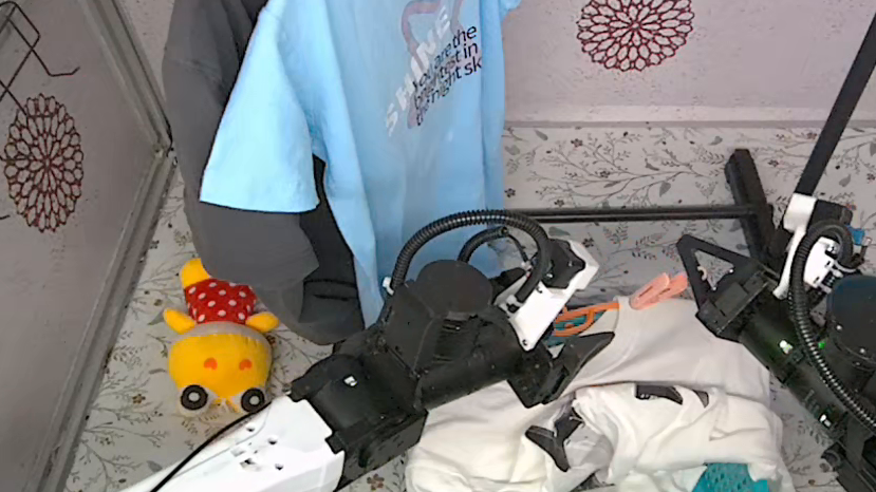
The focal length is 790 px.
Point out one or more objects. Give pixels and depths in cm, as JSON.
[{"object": "white t-shirt black print", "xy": [671, 393], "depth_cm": 79.7}, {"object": "dark grey t-shirt", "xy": [292, 279], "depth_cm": 73.3}, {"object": "yellow plush toy", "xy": [220, 351], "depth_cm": 90.3}]
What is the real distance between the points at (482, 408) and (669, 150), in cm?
56.5
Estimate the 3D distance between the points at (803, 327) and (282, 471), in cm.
36.4
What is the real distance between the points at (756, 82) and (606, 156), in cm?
26.4
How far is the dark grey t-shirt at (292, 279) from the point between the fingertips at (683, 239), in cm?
36.7
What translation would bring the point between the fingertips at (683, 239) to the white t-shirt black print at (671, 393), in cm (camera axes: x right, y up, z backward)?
0.3, -15.9, -6.3
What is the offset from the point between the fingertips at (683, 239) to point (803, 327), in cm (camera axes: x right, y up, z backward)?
4.1, -5.3, 18.5
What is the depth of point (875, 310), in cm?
56.9
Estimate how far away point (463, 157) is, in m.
0.918
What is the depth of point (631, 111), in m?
1.268
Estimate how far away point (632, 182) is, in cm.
117.2
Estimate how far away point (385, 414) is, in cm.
55.4
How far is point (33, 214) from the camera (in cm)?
95.1
